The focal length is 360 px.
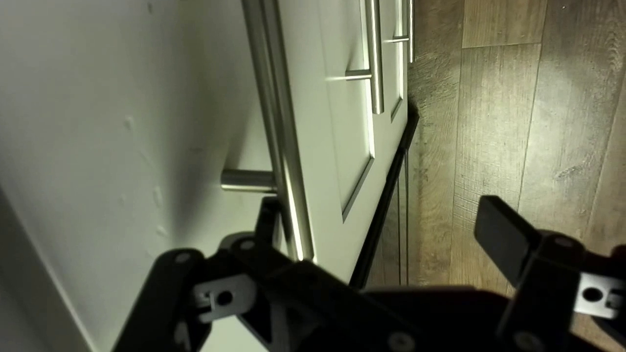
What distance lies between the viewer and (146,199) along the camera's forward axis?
118mm

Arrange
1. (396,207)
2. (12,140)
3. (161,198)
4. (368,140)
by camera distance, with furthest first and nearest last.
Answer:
(396,207)
(368,140)
(161,198)
(12,140)

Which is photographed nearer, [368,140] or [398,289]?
[398,289]

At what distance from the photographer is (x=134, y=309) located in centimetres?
8.6

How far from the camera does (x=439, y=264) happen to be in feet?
3.419

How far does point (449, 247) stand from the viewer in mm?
1009

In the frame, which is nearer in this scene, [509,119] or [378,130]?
[378,130]

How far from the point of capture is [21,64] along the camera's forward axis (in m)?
0.082

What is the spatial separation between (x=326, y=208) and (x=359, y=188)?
0.351ft

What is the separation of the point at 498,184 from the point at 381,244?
56.8cm

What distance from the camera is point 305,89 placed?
0.242m

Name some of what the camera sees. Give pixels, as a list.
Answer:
- cylindrical steel bar handle (274, 107)

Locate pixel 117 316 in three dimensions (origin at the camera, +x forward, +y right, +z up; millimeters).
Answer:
(111, -61, -43)

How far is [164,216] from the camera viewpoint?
4.94 inches

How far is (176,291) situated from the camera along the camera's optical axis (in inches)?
3.62

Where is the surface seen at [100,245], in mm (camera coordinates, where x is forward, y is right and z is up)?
(103, -62, -20)

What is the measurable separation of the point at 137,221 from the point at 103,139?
0.028 metres

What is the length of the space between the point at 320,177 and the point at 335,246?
0.070 m
